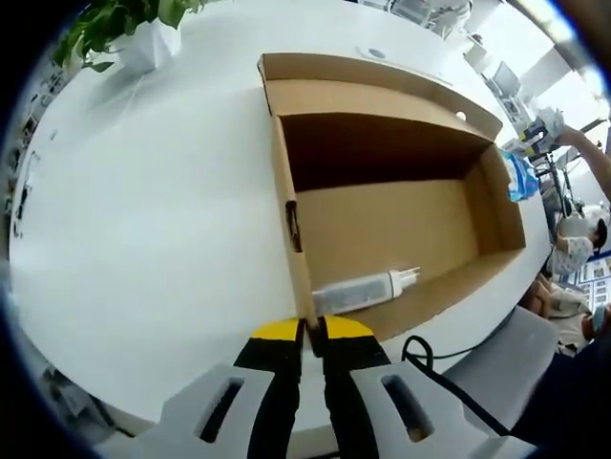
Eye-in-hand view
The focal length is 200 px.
From where the picture was taken, the white tube at pixel (368, 287) is about 17 centimeters away.
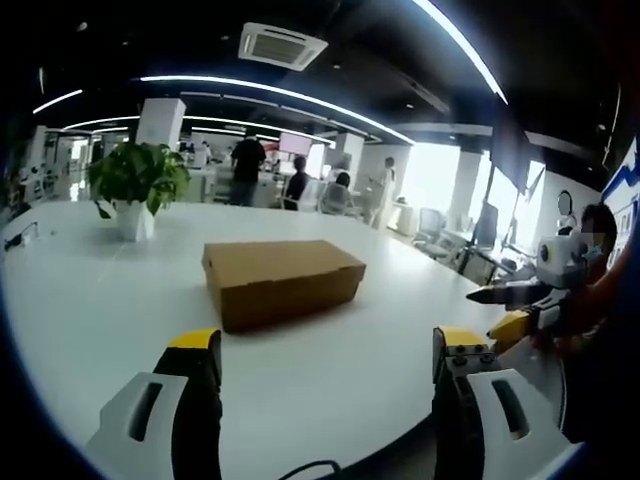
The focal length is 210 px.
From where the picture was taken, the brown cardboard shoe box at pixel (282, 280) is about 32 centimeters away.
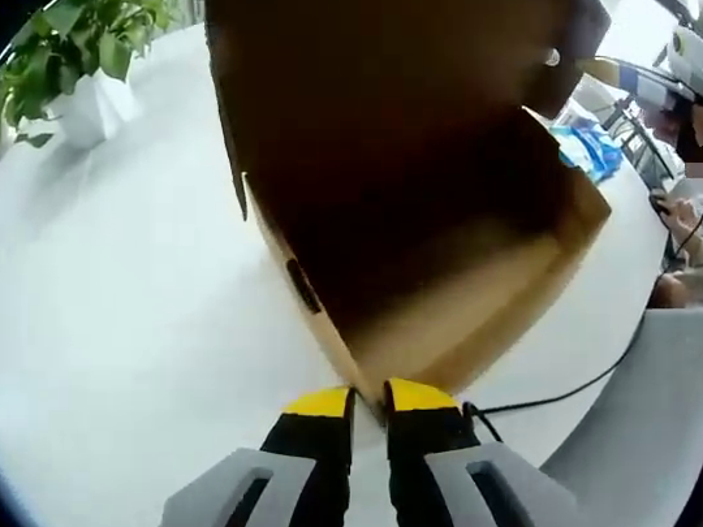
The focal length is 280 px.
From where the picture was taken, the brown cardboard shoe box at pixel (465, 302) is about 21 centimeters away.
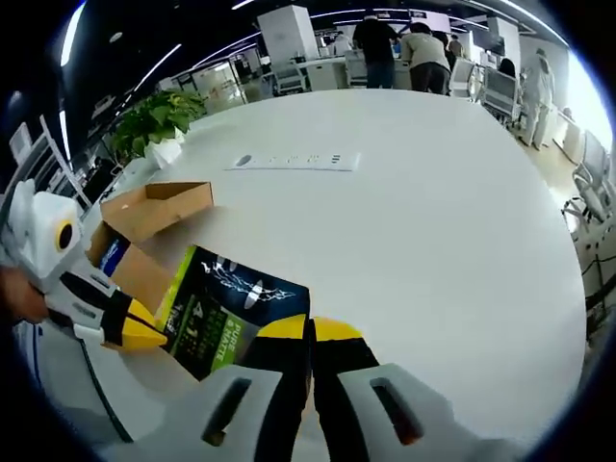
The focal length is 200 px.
From where the picture was taken, the pouch at pixel (231, 308) is about 14 centimeters away.
